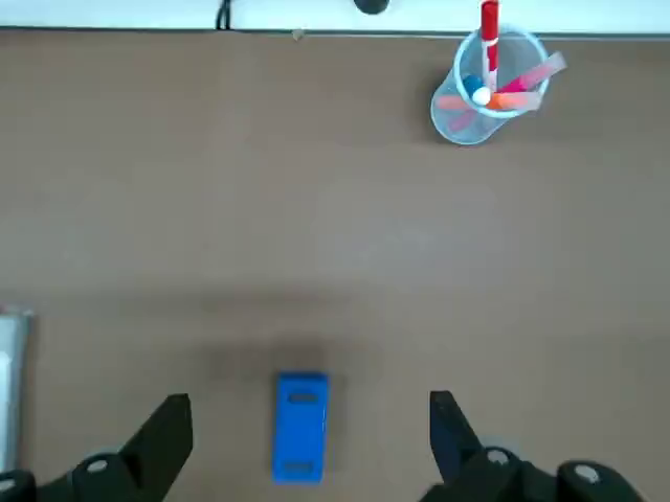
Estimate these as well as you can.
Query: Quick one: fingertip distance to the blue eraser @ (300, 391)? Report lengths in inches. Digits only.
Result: 11.1
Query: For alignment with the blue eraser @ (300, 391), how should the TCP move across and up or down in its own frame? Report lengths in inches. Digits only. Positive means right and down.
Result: -1.2, 4.7
